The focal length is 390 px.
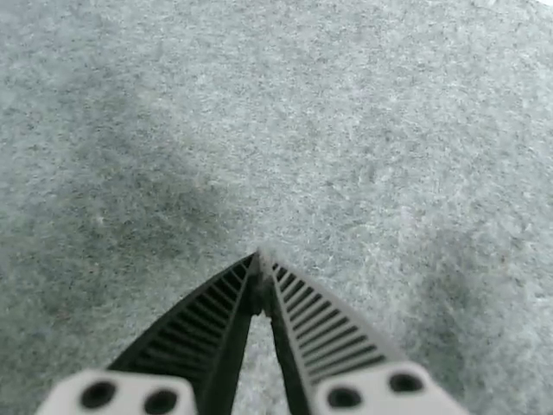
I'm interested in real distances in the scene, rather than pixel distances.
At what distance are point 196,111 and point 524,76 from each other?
8.97 inches

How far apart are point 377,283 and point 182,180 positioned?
0.116m

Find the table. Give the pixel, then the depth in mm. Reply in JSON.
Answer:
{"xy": [363, 130], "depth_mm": 238}

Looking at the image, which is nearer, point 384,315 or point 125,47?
point 384,315

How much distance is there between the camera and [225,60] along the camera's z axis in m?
0.251

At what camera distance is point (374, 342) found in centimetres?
8.7

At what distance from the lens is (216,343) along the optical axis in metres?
0.093

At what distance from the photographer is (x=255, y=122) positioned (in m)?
0.233

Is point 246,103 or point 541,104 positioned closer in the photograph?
point 246,103

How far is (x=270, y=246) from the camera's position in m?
0.200

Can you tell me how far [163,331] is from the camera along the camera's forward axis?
94 millimetres

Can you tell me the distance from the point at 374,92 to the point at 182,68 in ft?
0.403

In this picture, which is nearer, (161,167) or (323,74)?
(161,167)

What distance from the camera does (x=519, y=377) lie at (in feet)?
0.613

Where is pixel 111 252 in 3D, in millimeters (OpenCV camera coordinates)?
(-81, 23, 192)

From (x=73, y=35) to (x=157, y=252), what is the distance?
0.514ft

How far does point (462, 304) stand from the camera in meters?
0.199

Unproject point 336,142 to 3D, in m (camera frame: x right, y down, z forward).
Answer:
(0.036, -0.039, 0.232)
